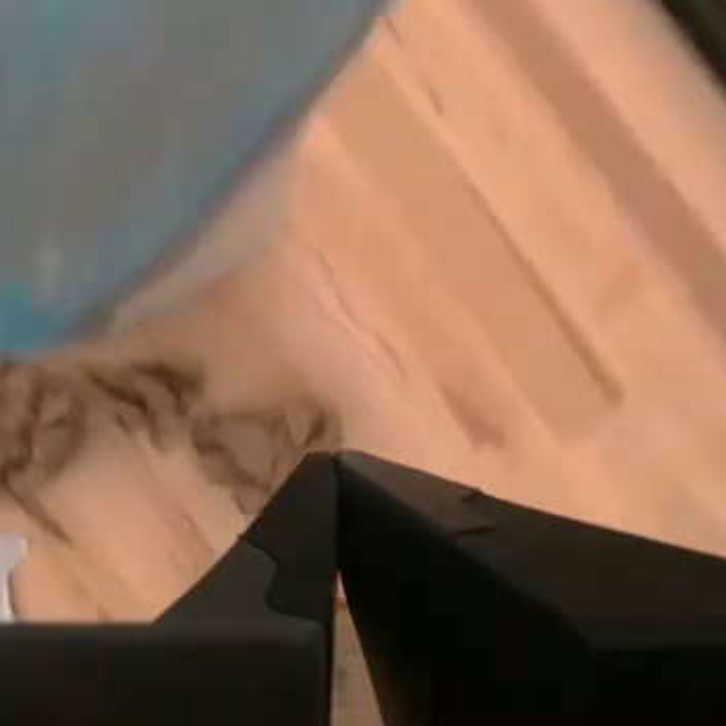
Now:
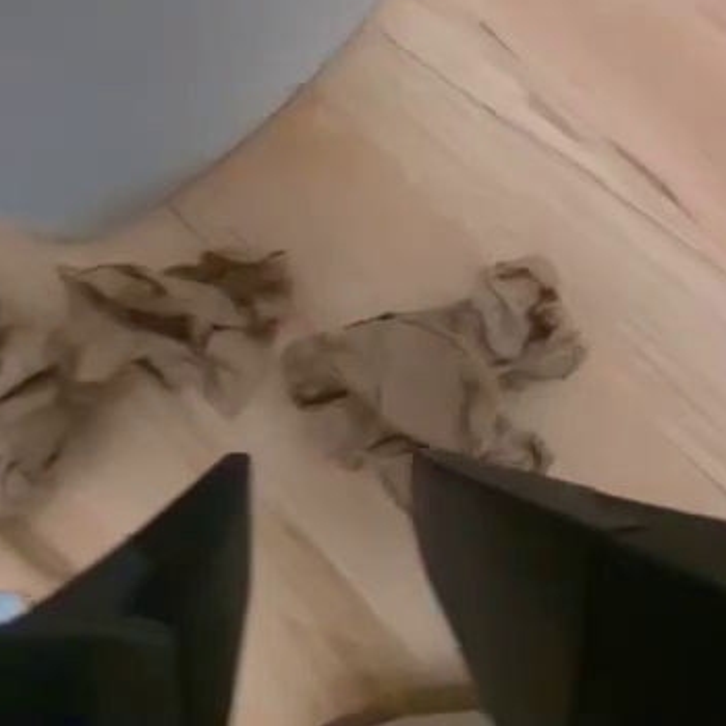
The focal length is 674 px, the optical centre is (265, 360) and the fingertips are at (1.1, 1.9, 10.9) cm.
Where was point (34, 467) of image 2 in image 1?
[52, 467]
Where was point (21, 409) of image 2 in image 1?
[50, 435]
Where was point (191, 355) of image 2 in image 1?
[144, 416]
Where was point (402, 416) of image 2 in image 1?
[248, 466]
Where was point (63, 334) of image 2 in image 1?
[77, 397]
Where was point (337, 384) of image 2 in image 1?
[218, 444]
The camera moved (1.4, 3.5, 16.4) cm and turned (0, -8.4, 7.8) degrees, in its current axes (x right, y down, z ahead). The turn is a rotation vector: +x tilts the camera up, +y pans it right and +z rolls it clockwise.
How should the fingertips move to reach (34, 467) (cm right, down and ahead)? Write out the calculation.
Same point in image 1: (52, 467)
Lens distortion: small
Without the rotation = (52, 467) rotated by (0, 8.4, -7.8) degrees = (172, 484)
Disparity in x = 172 - 34 = 138 px
Pixels from centre = 172 - 265 = -93 px
Depth = (focal length × move right - pixels from centre × move ahead) / disparity = (674 × 1.4 - (-93) × 16.4) / 138 = (943.6 - (-1525.2)) / 138 = 2468.8 / 138 = 17.9 cm
Right of the camera = (x - centre x) × depth / focal length = (34 - 265) × 17.9 / 674 = -6.1 cm
Down from the camera = (y - centre y) × depth / focal length = (467 - 360) × 17.9 / 674 = 2.8 cm
From the fingertips = (right, down, depth) - fingertips = (-6.1, 2.8, 17.9) - (1.1, 1.9, 10.9) = (-7.2, 0.9, 7.0) cm
If I closed now, would that point be between the fingertips? no
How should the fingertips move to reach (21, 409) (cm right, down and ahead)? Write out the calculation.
Same point in image 1: (50, 435)
Lens distortion: small
Without the rotation = (50, 435) rotated by (0, 8.4, -7.8) degrees = (166, 453)
Disparity in x = 166 - 21 = 145 px
Pixels from centre = 166 - 265 = -99 px
Depth = (focal length × move right - pixels from centre × move ahead) / disparity = (674 × 1.4 - (-99) × 16.4) / 145 = (943.6 - (-1623.6)) / 145 = 2567.2 / 145 = 17.7 cm
Right of the camera = (x - centre x) × depth / focal length = (21 - 265) × 17.7 / 674 = -6.4 cm
Down from the camera = (y - centre y) × depth / focal length = (409 - 360) × 17.7 / 674 = 1.3 cm
From the fingertips = (right, down, depth) - fingertips = (-6.4, 1.3, 17.7) - (1.1, 1.9, 10.9) = (-7.5, -0.6, 6.8) cm
If I closed now, would that point be between the fingertips? no
